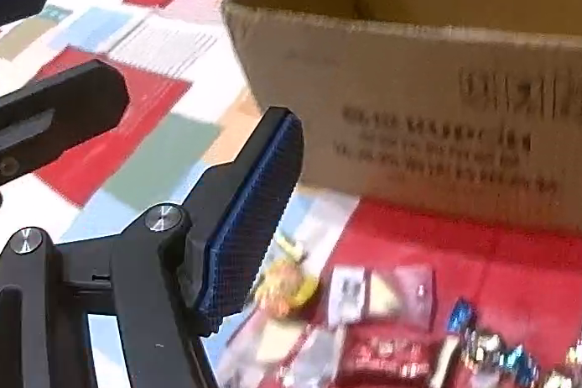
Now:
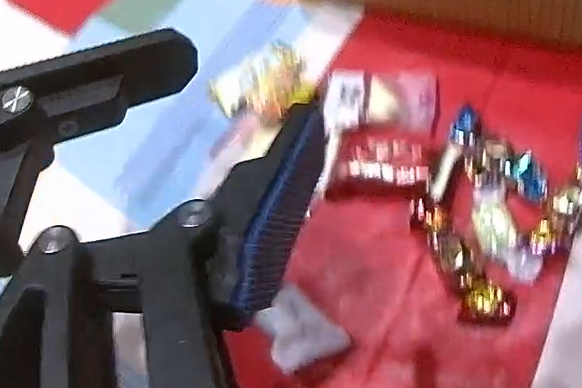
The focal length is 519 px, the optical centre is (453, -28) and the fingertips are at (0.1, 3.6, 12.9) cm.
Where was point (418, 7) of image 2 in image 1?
[411, 200]
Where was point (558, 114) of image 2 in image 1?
[548, 299]
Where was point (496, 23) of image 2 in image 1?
[485, 214]
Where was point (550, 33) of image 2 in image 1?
[538, 220]
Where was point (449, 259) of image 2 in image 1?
out of view
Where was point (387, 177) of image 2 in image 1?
[390, 371]
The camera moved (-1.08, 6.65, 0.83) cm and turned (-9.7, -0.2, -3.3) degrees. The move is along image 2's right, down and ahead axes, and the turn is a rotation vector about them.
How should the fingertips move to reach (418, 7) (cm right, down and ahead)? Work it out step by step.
Match in image 1: (411, 200)
Lens distortion: too large to triangulate
Depth by eye ≈ 31.0 cm
Right of the camera = (x - centre x) * depth / focal length = (418 - 453) * 31.0 / 519 = -2.1 cm
Down from the camera = (y - centre y) * depth / focal length = (7 - (-28)) * 31.0 / 519 = 2.1 cm
From the fingertips = (right, down, depth) - fingertips = (-2.1, 2.1, 31.0) - (0.1, 3.6, 12.9) = (-2.2, -1.5, 18.1) cm
If I closed now, would that point be between the fingertips? no
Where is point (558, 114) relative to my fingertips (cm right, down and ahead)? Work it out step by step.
Match in image 1: (548, 299)
Lens distortion: too large to triangulate
Depth by eye ≈ 26.0 cm
Right of the camera ≈ 5.5 cm
Down from the camera ≈ 7.4 cm
From the fingertips = (right, down, depth) - fingertips = (5.5, 7.4, 26.0) - (0.1, 3.6, 12.9) = (5.4, 3.8, 13.1) cm
If I closed now, would that point be between the fingertips? no
